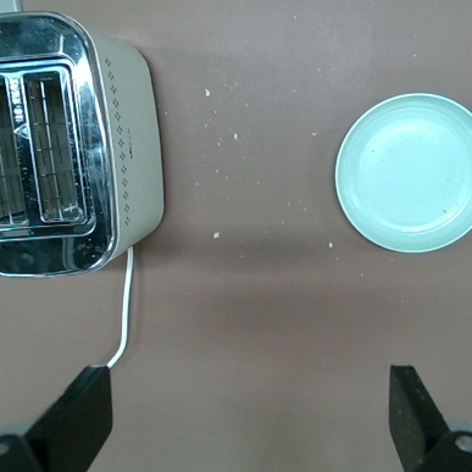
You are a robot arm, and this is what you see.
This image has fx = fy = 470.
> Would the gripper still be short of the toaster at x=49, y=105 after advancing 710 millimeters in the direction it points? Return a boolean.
False
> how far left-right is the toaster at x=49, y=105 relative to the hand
21.4 centimeters left.
